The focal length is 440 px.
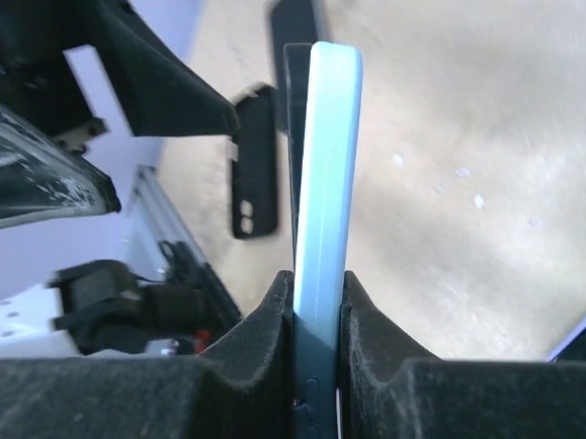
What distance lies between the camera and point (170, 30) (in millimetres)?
608

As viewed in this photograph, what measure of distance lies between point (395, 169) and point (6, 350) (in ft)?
1.20

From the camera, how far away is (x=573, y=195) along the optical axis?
0.22 m

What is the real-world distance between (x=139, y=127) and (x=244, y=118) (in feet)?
0.76

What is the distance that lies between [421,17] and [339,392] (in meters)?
0.28

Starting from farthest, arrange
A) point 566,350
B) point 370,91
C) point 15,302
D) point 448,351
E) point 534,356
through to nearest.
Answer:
point 15,302
point 370,91
point 448,351
point 534,356
point 566,350

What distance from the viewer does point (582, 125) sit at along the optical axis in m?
0.22

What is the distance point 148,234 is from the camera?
0.68 meters

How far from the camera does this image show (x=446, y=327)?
0.27m

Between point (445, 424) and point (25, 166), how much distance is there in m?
0.17

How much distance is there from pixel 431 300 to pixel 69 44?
0.25 meters

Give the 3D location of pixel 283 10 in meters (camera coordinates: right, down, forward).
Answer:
(-0.008, -0.198, 0.422)

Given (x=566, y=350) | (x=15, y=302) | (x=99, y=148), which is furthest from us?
(x=99, y=148)

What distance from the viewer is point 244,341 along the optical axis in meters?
0.09

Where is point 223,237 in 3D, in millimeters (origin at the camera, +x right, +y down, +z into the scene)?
(-79, 21, 510)

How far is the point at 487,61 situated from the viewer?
262 millimetres

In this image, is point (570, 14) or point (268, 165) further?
point (268, 165)

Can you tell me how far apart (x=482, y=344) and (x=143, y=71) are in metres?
0.24

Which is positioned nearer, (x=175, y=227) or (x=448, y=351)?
(x=448, y=351)

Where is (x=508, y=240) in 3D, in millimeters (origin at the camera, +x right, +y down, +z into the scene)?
(124, 12, 244)

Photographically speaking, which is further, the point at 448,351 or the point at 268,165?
the point at 268,165

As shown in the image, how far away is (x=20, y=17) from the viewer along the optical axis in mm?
205

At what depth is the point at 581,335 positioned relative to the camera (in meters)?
0.20
